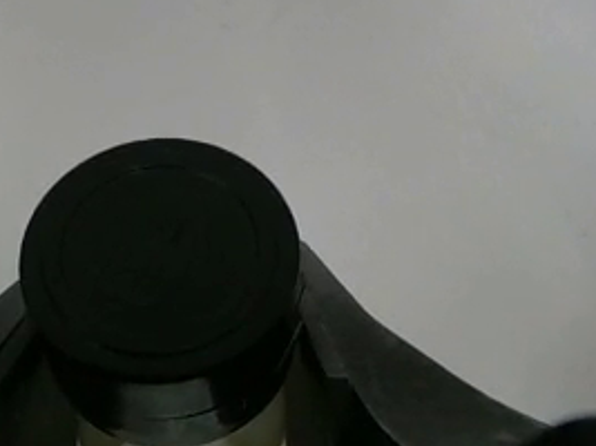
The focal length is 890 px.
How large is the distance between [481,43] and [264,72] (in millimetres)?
102

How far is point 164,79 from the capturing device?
43.5cm

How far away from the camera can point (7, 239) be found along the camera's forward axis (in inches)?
15.96

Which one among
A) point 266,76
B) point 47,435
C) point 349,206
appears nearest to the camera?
point 47,435

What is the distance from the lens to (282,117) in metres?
0.410

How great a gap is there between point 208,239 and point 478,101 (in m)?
0.312

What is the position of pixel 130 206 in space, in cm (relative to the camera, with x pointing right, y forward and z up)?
(-1.9, 10.1, 0.2)

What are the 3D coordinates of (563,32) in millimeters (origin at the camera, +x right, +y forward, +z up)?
(119, 403, 86)

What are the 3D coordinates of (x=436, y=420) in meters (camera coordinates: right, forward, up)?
(0.012, 0.079, -0.017)

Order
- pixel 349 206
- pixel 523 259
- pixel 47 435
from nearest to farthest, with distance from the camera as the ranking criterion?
pixel 47 435, pixel 523 259, pixel 349 206

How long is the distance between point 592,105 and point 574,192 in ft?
0.143

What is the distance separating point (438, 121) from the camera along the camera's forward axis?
15.43 inches

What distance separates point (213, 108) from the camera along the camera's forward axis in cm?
42.0

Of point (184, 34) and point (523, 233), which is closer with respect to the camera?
point (523, 233)

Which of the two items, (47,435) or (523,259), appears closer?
(47,435)

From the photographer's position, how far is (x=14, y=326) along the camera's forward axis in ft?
0.340

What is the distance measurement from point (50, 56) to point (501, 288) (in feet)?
0.862

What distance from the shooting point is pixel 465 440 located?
73 millimetres

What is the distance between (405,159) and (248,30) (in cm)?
11.3

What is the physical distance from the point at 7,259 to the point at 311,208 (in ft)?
0.466

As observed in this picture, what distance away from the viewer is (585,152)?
0.371 m

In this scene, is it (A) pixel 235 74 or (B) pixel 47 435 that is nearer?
(B) pixel 47 435

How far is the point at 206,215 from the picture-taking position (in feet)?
0.331
